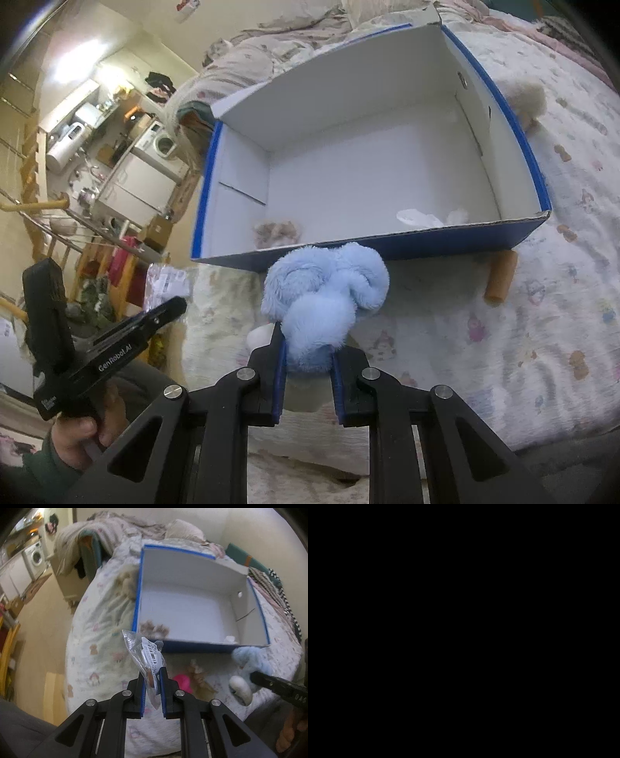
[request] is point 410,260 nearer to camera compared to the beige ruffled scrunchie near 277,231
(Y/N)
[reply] Y
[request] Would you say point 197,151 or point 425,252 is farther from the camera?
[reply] point 197,151
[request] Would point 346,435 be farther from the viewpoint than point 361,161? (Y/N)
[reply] N
